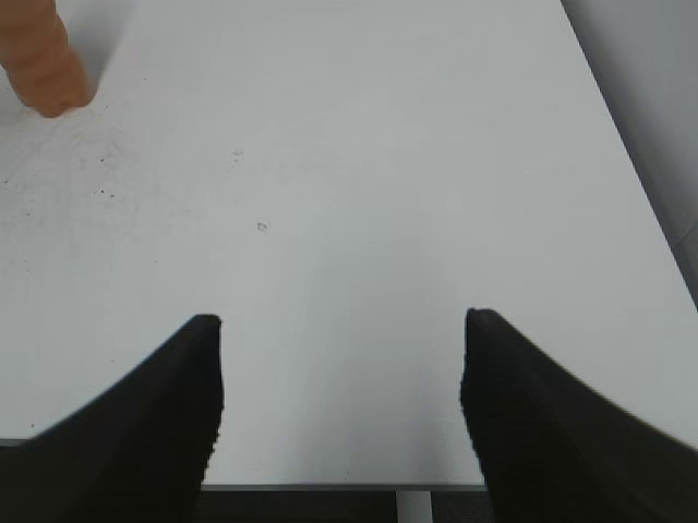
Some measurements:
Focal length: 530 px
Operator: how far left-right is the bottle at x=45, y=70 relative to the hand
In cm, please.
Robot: 23.3 cm left, roughly.
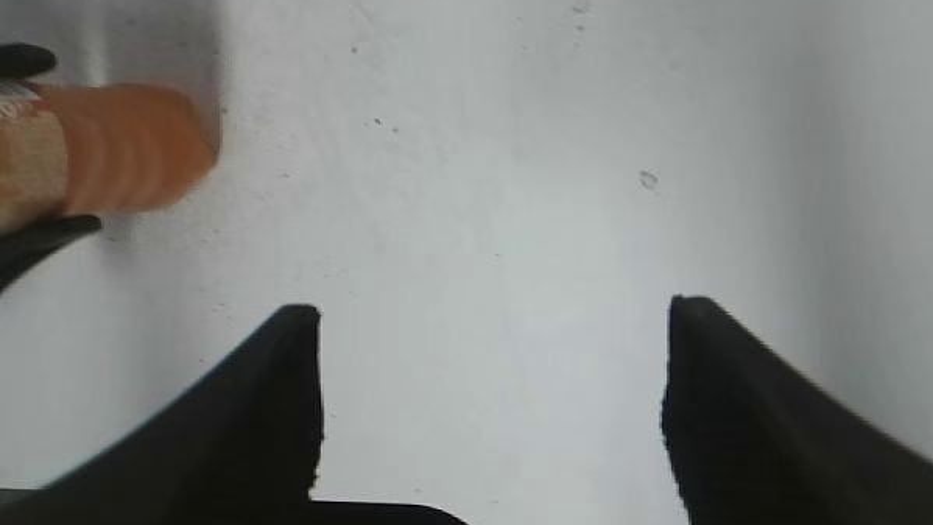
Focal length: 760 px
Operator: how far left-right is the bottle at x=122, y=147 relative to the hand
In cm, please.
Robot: 14.4 cm left, roughly.
